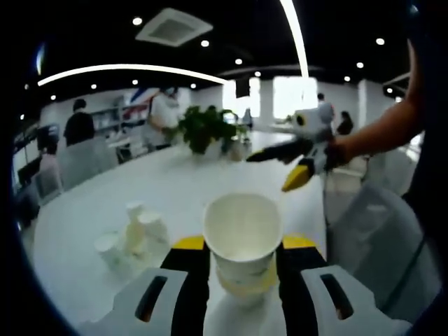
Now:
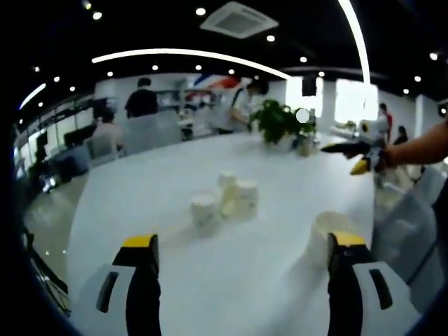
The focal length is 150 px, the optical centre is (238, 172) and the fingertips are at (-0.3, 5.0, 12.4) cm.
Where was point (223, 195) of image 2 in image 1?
[127, 234]
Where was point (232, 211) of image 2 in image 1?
[145, 247]
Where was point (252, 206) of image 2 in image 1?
[161, 241]
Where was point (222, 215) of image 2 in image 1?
[135, 254]
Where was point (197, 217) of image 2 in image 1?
[108, 260]
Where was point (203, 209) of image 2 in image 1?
[107, 254]
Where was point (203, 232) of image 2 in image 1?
[121, 274]
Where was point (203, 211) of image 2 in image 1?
[108, 256]
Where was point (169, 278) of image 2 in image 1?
out of view
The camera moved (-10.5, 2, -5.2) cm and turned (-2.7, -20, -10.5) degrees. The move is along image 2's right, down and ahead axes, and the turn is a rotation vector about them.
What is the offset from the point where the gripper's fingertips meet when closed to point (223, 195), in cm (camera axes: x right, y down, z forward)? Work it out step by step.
In image 1: (127, 234)
Lens distortion: too large to triangulate
Depth ≈ 33.1 cm
Right of the camera ≈ -3.4 cm
Down from the camera ≈ 5.3 cm
Offset = (right, down, depth) − fingertips = (-3.4, 5.3, 33.1) − (-0.3, 5.0, 12.4) = (-3.1, 0.3, 20.7) cm
Is that point where the fingertips would close? no
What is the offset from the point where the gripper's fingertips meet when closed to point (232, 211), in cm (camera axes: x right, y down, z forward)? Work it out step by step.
In image 1: (145, 247)
Lens distortion: too large to triangulate
Depth ≈ 34.4 cm
Right of the camera ≈ -1.4 cm
Down from the camera ≈ 9.2 cm
Offset = (right, down, depth) − fingertips = (-1.4, 9.2, 34.4) − (-0.3, 5.0, 12.4) = (-1.1, 4.2, 22.0) cm
Is that point where the fingertips would close? no
